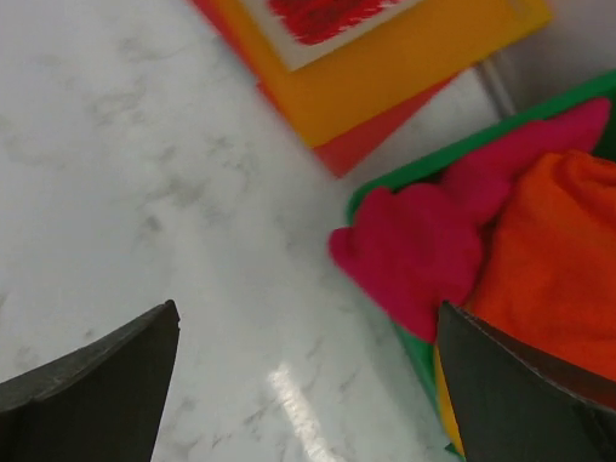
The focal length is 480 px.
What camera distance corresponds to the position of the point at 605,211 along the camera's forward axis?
28.6cm

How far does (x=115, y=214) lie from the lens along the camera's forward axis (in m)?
0.31

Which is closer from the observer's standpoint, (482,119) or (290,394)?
(290,394)

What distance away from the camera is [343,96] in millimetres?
340

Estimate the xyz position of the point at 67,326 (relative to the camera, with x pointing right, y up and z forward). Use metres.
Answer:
(-0.151, -0.060, 0.295)

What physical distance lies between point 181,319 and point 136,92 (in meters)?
0.16

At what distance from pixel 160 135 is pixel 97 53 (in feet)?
0.23

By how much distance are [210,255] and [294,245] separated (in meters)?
0.06

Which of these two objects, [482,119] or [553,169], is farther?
[482,119]

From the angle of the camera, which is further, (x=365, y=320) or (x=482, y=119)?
(x=482, y=119)

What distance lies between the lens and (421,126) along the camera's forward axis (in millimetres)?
370

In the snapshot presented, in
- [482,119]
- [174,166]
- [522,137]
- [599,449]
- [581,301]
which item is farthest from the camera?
[482,119]

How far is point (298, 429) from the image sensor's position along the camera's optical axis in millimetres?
314

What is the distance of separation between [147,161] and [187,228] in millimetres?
52

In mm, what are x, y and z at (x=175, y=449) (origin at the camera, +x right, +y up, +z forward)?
(-85, -139, 296)

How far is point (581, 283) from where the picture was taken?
261 millimetres

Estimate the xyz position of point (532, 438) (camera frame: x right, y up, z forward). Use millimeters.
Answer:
(41, -38, 84)

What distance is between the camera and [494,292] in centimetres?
27.1

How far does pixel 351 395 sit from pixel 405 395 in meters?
0.04

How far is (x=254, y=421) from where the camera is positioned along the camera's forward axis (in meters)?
0.31

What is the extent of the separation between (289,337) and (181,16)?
24.0 cm

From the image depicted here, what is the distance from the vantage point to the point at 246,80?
345 mm

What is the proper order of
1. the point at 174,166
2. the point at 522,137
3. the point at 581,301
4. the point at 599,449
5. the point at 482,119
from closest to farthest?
the point at 599,449
the point at 581,301
the point at 522,137
the point at 174,166
the point at 482,119
